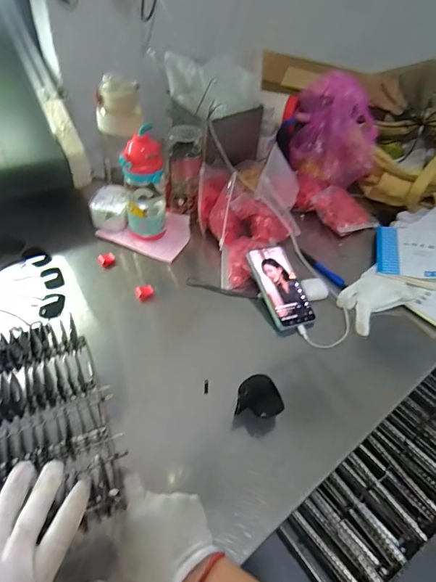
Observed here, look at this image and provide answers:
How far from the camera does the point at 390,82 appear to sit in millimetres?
938

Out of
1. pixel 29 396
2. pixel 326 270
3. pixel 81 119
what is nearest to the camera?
pixel 29 396

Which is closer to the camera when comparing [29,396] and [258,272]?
[29,396]

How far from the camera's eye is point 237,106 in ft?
2.649

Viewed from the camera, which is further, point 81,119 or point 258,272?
point 81,119

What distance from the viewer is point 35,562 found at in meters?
0.317

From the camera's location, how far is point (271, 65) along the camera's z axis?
951mm

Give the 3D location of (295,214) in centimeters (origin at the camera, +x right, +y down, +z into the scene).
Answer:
(17.2, -16.9, 89.4)

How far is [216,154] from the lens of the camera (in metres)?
0.829

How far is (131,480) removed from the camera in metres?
0.434

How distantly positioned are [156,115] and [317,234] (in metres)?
0.537

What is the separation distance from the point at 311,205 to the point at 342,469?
69.8 centimetres

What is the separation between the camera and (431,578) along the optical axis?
1.266 meters

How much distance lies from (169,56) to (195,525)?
2.649 feet

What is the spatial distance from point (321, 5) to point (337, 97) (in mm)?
859

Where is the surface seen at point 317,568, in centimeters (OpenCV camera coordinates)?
(26.8, 74.6, 109.0)

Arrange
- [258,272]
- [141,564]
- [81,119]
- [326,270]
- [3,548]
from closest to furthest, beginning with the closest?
[3,548] < [141,564] < [258,272] < [326,270] < [81,119]

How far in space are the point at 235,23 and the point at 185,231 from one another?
61.4 cm

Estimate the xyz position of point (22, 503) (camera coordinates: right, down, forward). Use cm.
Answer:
(-16.6, 18.0, 34.3)

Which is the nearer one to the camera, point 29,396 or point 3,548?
point 3,548

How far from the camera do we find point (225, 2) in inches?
39.38

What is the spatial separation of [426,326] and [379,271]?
13.1 centimetres

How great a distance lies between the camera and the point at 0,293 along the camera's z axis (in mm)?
705
